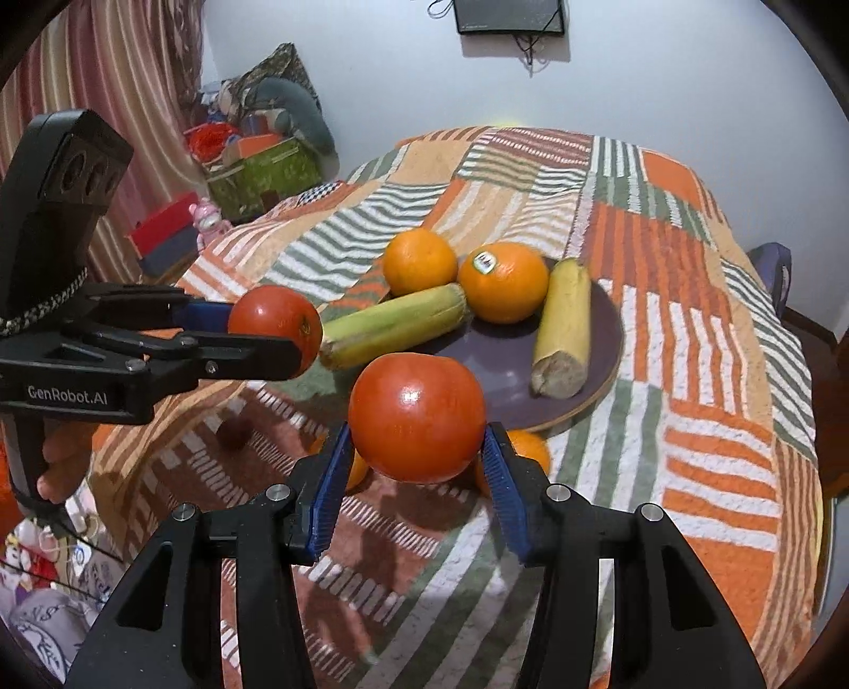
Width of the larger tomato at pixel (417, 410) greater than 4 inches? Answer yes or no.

No.

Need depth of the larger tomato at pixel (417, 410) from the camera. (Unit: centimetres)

Somewhere near 9.9 centimetres.

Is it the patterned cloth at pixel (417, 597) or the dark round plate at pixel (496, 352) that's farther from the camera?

Looks like the dark round plate.

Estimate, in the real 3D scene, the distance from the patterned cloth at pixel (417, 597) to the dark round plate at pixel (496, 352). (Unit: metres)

Around 0.165 metres.

